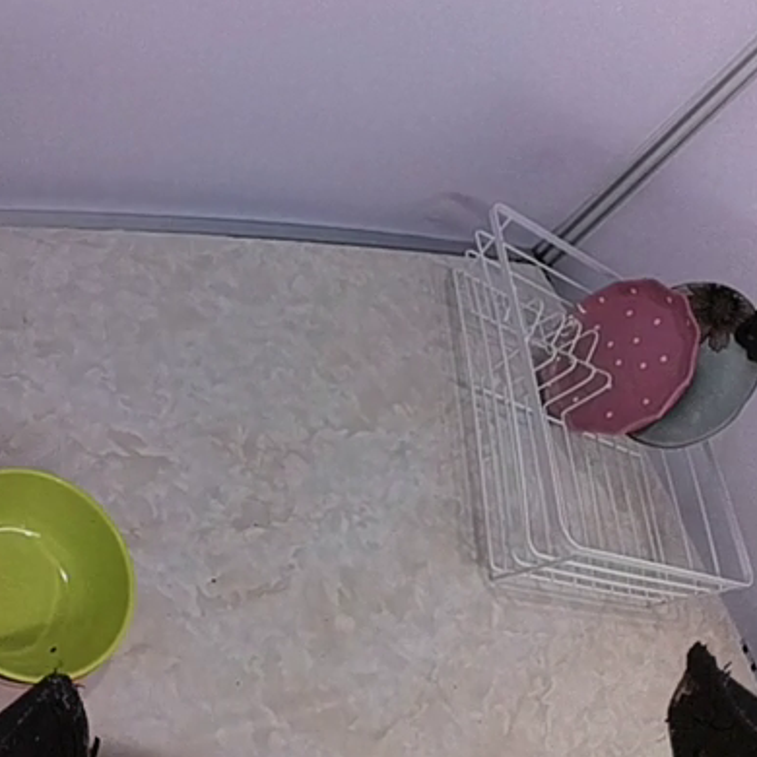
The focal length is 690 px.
- how far left-right is the lime-green bowl seen at (28,575) relative to the hand
A: 7.4 inches left B: 7.4 inches right
- A
